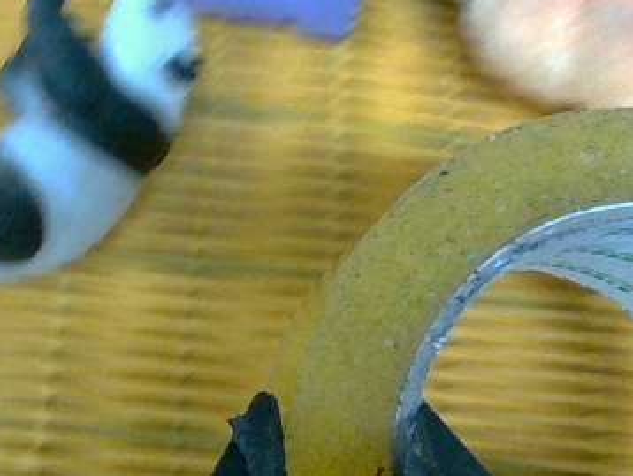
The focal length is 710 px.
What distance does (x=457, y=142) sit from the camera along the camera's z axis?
20.1cm

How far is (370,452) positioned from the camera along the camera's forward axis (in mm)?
90

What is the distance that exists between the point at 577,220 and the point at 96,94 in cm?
10.0

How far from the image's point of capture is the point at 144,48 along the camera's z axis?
156 mm

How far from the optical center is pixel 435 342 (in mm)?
95

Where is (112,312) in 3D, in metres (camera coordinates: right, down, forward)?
(-0.051, 0.018, 0.172)

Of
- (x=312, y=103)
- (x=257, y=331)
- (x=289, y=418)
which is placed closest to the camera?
(x=289, y=418)

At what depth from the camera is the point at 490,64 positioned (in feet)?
0.625

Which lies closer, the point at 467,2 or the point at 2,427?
the point at 2,427

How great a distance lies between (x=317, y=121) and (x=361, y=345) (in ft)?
0.367

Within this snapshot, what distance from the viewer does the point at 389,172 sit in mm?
195

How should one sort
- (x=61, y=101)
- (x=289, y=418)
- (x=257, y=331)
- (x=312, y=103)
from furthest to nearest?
(x=312, y=103) → (x=257, y=331) → (x=61, y=101) → (x=289, y=418)

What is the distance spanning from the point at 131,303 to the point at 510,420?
100 mm

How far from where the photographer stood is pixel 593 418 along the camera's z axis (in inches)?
7.27

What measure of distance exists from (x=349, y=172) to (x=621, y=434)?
9.9 cm

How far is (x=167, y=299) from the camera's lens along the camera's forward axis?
0.175m

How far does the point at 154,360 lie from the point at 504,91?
0.123m

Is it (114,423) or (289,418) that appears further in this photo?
(114,423)

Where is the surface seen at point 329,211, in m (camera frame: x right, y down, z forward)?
(0.003, -0.007, 0.189)

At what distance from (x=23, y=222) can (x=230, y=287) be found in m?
0.055

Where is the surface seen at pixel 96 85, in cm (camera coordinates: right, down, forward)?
(-4.7, -3.2, 15.0)

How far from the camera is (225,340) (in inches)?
6.87

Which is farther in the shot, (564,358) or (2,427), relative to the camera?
(564,358)
